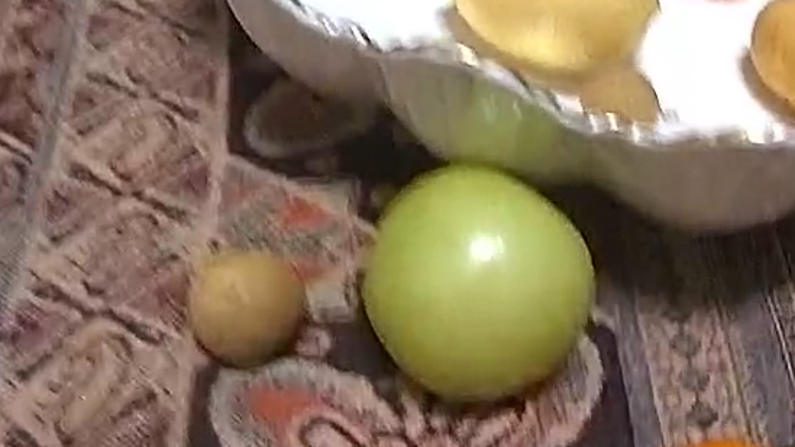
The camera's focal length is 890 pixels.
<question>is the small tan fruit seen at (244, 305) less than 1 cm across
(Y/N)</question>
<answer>N</answer>
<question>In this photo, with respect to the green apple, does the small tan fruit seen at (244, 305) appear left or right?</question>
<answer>left</answer>
